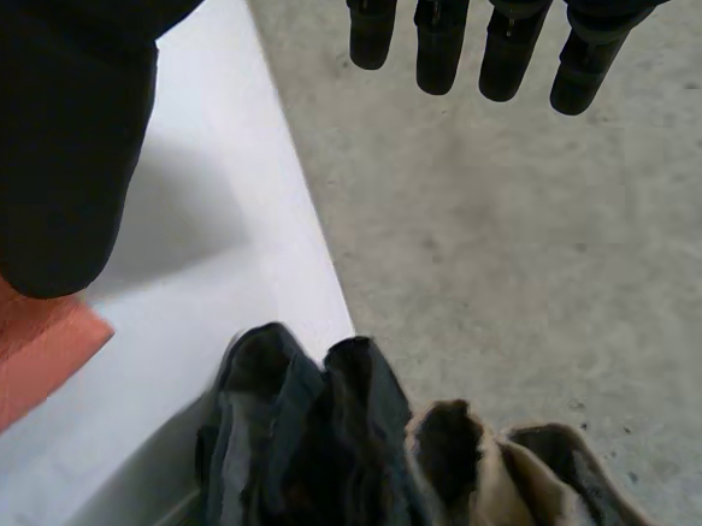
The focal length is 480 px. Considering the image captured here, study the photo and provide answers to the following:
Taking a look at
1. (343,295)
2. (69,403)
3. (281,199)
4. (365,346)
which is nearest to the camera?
(69,403)

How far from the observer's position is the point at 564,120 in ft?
1.453

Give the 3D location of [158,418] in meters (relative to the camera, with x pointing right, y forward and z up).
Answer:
(-0.084, 0.205, -0.067)

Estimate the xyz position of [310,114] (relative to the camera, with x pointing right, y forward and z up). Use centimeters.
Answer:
(-4.3, 49.5, 15.5)

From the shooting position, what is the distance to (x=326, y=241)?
519mm

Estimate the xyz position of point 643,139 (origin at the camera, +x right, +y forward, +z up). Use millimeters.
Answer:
(269, 431, 114)

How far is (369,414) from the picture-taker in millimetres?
181

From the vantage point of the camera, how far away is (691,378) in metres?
0.464

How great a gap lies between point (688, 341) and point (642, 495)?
176mm

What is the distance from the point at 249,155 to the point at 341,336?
20.4 cm

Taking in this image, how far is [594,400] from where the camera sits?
490 mm

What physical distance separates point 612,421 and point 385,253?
0.962 ft

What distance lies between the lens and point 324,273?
1.596ft

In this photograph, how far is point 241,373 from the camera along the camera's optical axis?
0.241 m

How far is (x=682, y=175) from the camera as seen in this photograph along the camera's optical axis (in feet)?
1.410

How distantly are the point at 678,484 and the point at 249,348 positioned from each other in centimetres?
49.3

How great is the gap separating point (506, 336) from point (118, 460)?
1.327 ft

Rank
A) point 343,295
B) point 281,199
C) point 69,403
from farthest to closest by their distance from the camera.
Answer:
1. point 343,295
2. point 281,199
3. point 69,403

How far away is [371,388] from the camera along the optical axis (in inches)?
7.96

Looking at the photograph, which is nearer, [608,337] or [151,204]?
[151,204]

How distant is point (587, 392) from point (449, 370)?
0.141m

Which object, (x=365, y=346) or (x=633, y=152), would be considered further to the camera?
(x=633, y=152)

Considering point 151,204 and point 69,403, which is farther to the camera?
point 151,204
